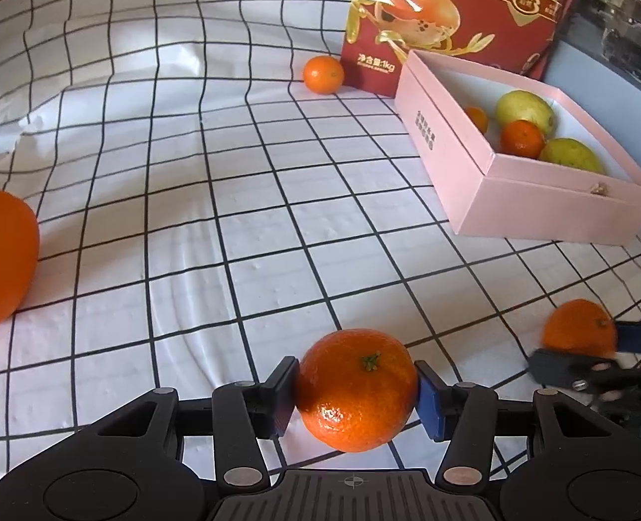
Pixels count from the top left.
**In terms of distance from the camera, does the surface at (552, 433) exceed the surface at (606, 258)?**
No.

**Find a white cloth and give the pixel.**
(202, 199)

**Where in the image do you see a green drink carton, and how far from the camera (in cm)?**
Green drink carton not found.

